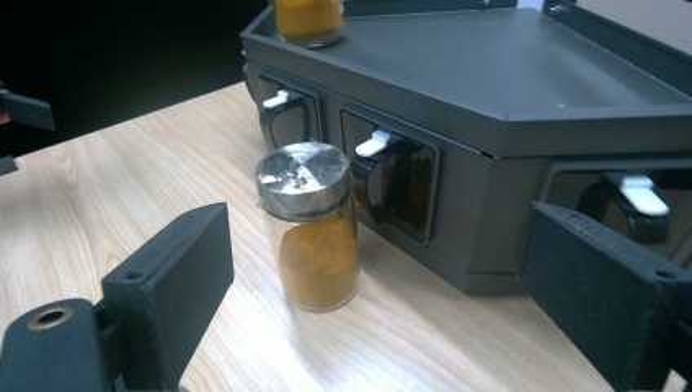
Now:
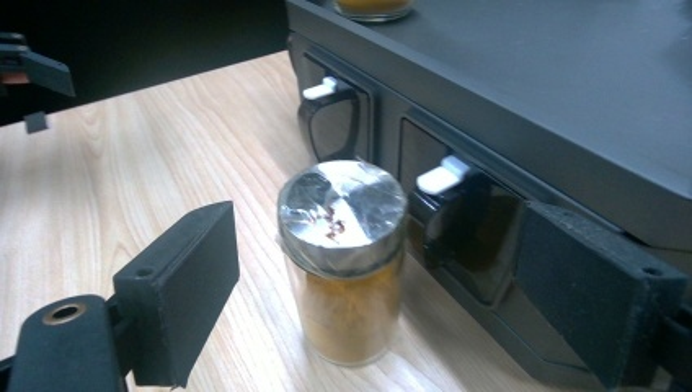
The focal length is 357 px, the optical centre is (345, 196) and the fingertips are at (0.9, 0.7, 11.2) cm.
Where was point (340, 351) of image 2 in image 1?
[316, 297]
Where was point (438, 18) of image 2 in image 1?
[363, 41]
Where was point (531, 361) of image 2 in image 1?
[460, 279]
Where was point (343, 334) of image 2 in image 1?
[320, 276]
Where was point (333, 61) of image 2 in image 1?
[284, 77]
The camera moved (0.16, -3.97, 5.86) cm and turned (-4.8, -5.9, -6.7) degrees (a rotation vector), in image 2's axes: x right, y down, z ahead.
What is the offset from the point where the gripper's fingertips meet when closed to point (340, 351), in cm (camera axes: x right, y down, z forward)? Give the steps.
Match in image 1: (316, 297)
Lens distortion: small
Without the rotation = (316, 297) rotated by (4.8, 5.9, 6.7) degrees = (343, 263)
Disparity in y = 263 - 351 = -88 px
Pixels from centre = 263 - 196 = 67 px
Depth = (focal length * move down - pixels from centre * move ahead) / disparity = (357 * (-3.97) - 67 * 5.86) / (-88) = (-1417.29 - 392.62) / (-88) = -1809.91 / (-88) = 20.6 cm
Right of the camera = (x - centre x) * depth / focal length = (340 - 345) * 20.6 / 357 = -0.3 cm
Down from the camera = (y - centre y) * depth / focal length = (351 - 196) * 20.6 / 357 = 8.9 cm
Offset = (right, down, depth) - fingertips = (-0.3, 8.9, 20.6) - (0.9, 0.7, 11.2) = (-1.2, 8.2, 9.4) cm
Would closing now pinch that exact spot? no
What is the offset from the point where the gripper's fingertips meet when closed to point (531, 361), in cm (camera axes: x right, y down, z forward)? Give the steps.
Match in image 1: (460, 279)
Lens distortion: small
Without the rotation = (460, 279) rotated by (4.8, 5.9, 6.7) degrees = (490, 266)
Disparity in y = 266 - 361 = -95 px
Pixels from centre = 266 - 196 = 70 px
Depth = (focal length * move down - pixels from centre * move ahead) / disparity = (357 * (-3.97) - 70 * 5.86) / (-95) = (-1417.29 - 410.2) / (-95) = -1827.49 / (-95) = 19.2 cm
Right of the camera ~ 10.1 cm
Down from the camera ~ 9.0 cm
Offset = (right, down, depth) - fingertips = (10.1, 9.0, 19.2) - (0.9, 0.7, 11.2) = (9.2, 8.3, 8.0) cm
Would closing now pinch that exact spot? no
